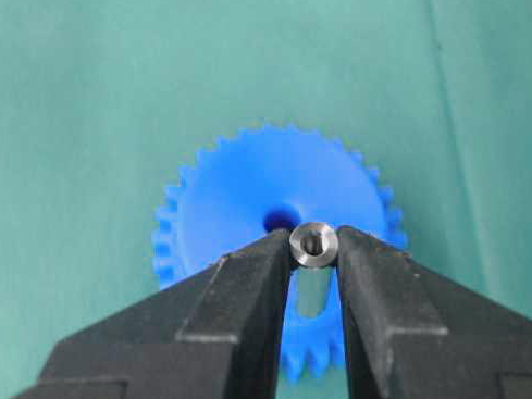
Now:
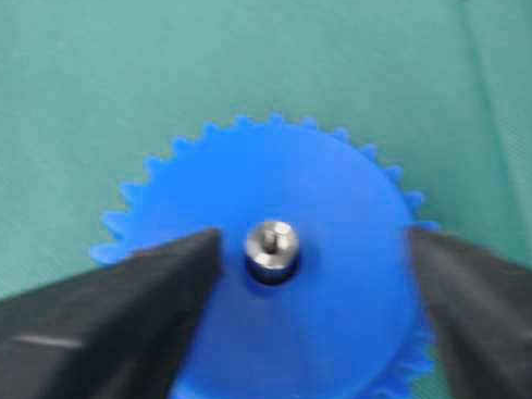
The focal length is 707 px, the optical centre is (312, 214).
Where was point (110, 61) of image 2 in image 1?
[167, 76]
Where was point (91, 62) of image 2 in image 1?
[153, 76]
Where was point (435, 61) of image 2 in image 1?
[413, 92]
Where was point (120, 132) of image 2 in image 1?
[172, 129]
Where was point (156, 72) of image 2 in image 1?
[201, 86]
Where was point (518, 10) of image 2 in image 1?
[479, 57]
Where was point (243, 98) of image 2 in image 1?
[266, 110]
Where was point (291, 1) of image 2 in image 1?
[306, 40]
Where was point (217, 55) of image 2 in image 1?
[248, 77]
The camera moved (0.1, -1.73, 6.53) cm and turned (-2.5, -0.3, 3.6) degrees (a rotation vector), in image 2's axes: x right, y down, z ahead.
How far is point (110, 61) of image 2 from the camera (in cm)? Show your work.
Match in image 1: (167, 76)
Lens distortion: small
Without the rotation = (167, 76) rotated by (2.5, 0.3, -3.6) degrees = (160, 53)
Shift in x = 160 - 110 = 50 px
Pixels from centre = 160 - 312 = -152 px
Depth = (focal length * move right - pixels from centre * move ahead) / shift = (707 * 0.1 - (-152) * 6.53) / 50 = (70.7 - (-992.56)) / 50 = 1063.26 / 50 = 21.3 cm
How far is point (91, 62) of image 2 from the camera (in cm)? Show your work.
Match in image 1: (153, 76)
Lens distortion: small
Without the rotation = (153, 76) rotated by (2.5, 0.3, -3.6) degrees = (146, 54)
Shift in x = 146 - 91 = 55 px
Pixels from centre = 146 - 312 = -166 px
Depth = (focal length * move right - pixels from centre * move ahead) / shift = (707 * 0.1 - (-166) * 6.53) / 55 = (70.7 - (-1083.98)) / 55 = 1154.68 / 55 = 21.0 cm
